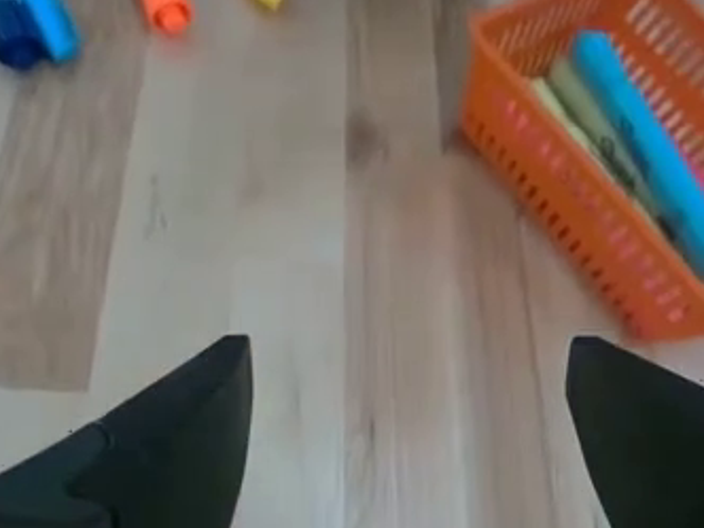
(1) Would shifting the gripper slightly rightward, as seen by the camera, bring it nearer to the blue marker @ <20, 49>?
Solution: No
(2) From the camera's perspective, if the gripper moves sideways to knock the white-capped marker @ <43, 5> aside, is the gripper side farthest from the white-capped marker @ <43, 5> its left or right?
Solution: Right
